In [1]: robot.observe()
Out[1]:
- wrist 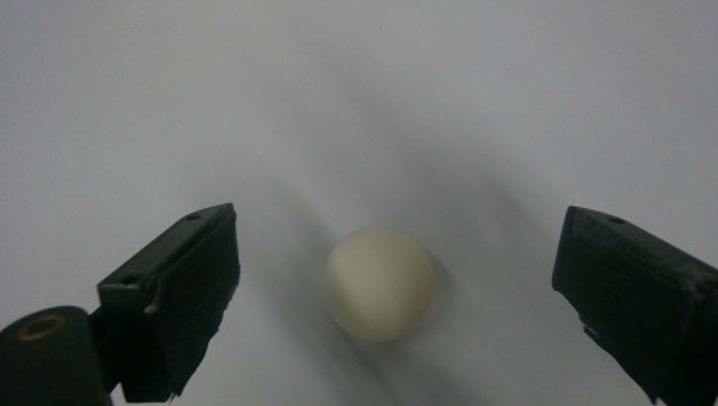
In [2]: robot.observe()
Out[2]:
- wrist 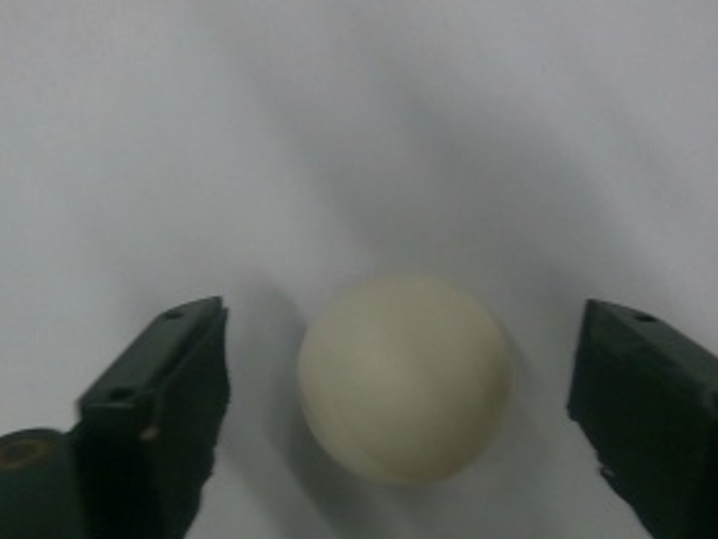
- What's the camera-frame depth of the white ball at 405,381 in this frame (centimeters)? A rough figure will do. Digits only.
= 10
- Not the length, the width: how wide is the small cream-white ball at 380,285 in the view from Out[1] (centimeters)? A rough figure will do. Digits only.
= 4
